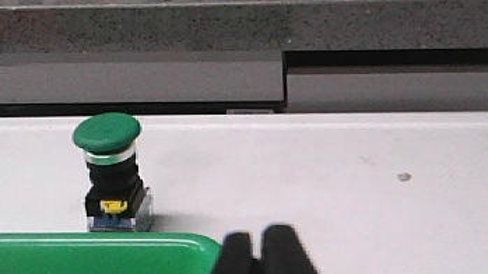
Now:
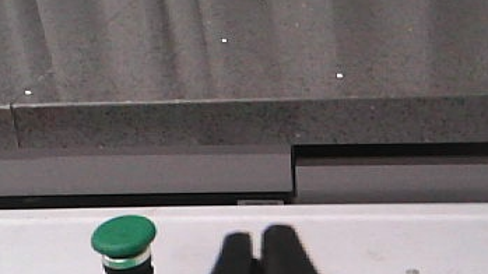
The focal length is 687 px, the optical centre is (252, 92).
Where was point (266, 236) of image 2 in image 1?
on the gripper
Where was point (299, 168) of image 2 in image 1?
[291, 77]
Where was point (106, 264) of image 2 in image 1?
[89, 161]
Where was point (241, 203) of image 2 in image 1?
[230, 112]
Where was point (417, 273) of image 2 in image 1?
[409, 176]
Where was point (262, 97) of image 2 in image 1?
[252, 0]
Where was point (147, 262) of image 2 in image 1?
[131, 159]
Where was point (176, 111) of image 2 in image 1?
[163, 14]
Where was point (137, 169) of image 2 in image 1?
[123, 77]
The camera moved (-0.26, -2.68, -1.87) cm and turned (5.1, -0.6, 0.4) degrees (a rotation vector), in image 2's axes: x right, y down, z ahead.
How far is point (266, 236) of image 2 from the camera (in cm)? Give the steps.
Match in image 1: it moves with the camera, so can't triangulate
Depth ≈ 11.0 cm
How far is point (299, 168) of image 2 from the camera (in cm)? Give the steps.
Match in image 1: (291, 77)
Lens distortion: small
With the camera's turn undone = (291, 77) rotated by (-5.1, 0.6, -0.4) degrees = (298, 138)
Disparity in y = 138 − 168 = -30 px
Pixels from centre = 138 − 92 = 46 px
Depth = (focal length × move down − pixels from centre × move ahead) ÷ disparity = (687 × (-2.68) − 46 × (-1.87)) ÷ (-30) = (-1841.16 − (-86.02)) ÷ (-30) = -1755.14 ÷ (-30) = 58.5 cm
